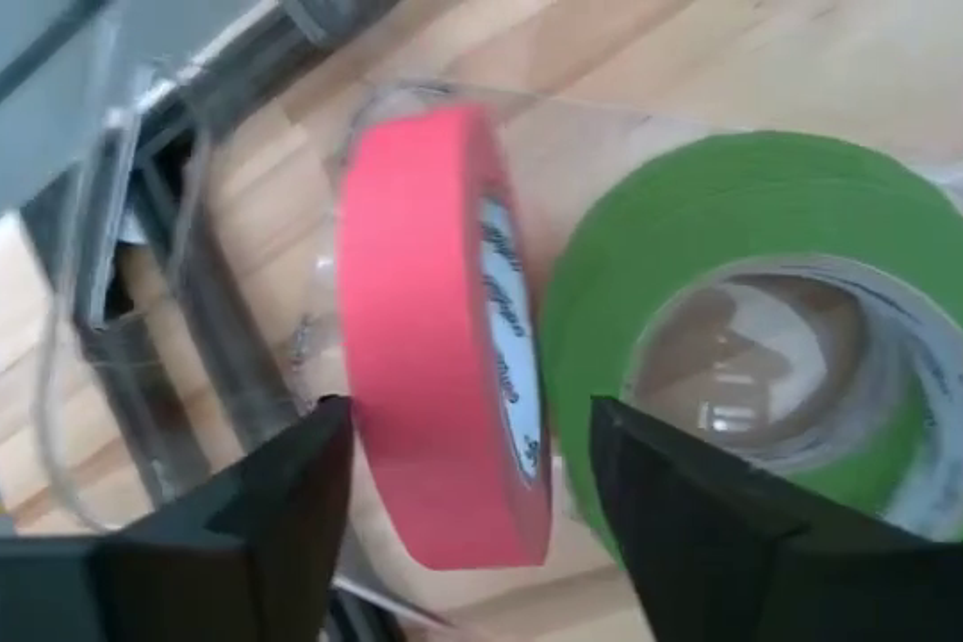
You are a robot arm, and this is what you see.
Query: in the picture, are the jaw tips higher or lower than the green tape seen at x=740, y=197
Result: Lower
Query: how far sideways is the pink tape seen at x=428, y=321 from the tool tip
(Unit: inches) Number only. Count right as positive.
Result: -0.4
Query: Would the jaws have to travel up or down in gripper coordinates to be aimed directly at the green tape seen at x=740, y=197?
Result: up
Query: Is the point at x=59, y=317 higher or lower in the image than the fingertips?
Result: Higher
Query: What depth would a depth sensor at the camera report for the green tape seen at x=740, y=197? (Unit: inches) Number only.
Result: 6.0
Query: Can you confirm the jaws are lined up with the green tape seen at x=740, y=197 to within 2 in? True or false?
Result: False
